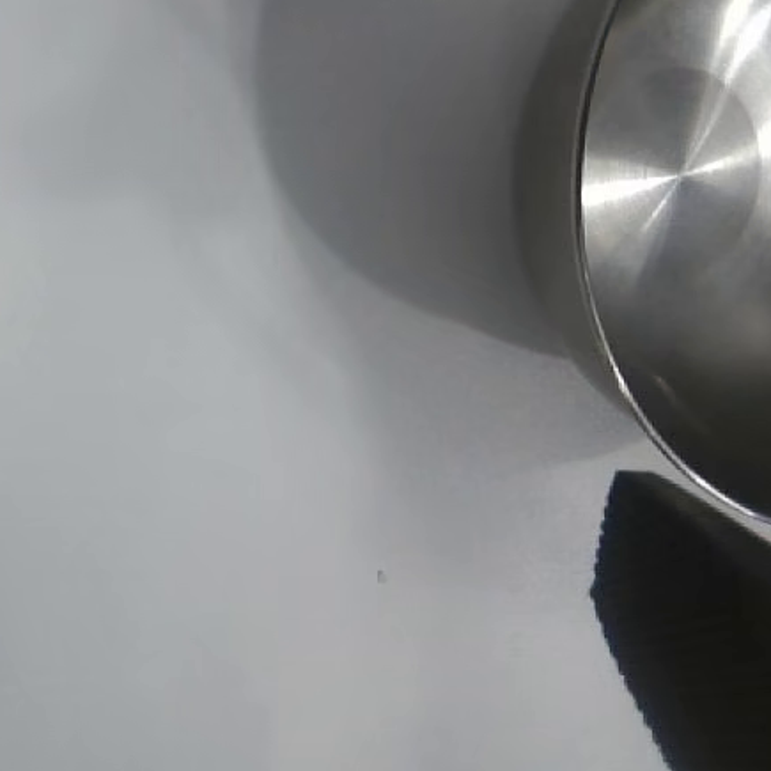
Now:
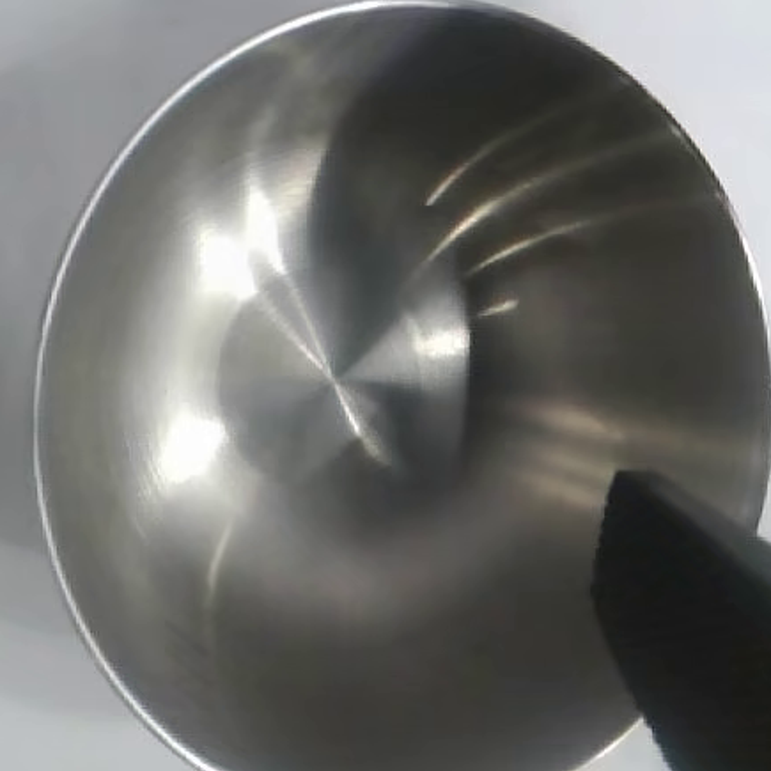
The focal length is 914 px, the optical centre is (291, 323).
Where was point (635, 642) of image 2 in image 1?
on the gripper
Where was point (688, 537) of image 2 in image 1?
on the gripper
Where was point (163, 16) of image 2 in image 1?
out of view
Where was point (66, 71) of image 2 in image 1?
out of view
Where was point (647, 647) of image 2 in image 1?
on the gripper
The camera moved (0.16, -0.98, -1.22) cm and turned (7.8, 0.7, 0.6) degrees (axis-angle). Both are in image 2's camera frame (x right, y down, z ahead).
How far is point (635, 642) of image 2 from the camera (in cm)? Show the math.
Match in image 1: it moves with the camera, so can't triangulate
Estimated depth ≈ 11.4 cm
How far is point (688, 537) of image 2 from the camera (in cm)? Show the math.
Match in image 1: it moves with the camera, so can't triangulate
Estimated depth ≈ 10.1 cm
